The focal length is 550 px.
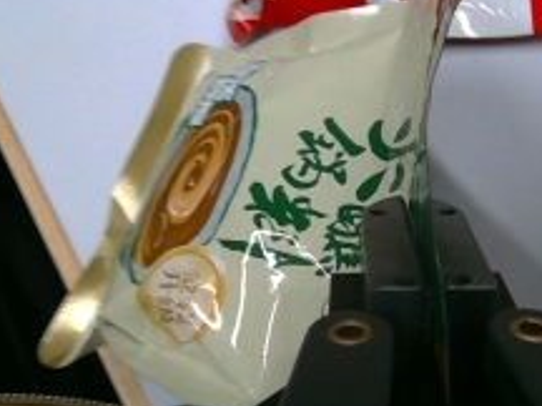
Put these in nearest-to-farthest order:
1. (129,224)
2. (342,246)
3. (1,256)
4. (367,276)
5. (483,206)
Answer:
(367,276), (342,246), (483,206), (129,224), (1,256)

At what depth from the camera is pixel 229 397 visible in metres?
0.145

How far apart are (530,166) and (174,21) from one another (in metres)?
0.155

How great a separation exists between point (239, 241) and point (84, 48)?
139 mm

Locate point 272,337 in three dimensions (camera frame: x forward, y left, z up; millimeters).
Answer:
(140, -1, -34)

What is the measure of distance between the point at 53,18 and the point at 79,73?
0.038 meters

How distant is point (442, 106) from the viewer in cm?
17.9

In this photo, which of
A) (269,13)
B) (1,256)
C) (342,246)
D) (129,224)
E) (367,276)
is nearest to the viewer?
(367,276)

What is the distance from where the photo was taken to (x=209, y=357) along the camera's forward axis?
0.484ft

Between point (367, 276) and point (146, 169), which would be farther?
point (146, 169)

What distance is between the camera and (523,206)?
158 millimetres

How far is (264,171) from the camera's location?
0.526 feet

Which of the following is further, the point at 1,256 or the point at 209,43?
the point at 1,256

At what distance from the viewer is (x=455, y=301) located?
73 millimetres

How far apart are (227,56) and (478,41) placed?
9.1 cm

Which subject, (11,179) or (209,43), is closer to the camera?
(209,43)

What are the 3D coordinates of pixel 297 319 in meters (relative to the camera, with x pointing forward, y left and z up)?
(0.139, -0.007, -0.030)

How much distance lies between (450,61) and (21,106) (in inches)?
6.97

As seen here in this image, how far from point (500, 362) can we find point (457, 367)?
1.2cm

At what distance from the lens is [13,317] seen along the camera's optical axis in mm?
257

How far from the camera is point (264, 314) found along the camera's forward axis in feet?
0.467

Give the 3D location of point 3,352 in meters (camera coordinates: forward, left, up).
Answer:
(0.244, 0.108, -0.061)

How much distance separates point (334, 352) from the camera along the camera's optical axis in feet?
0.216
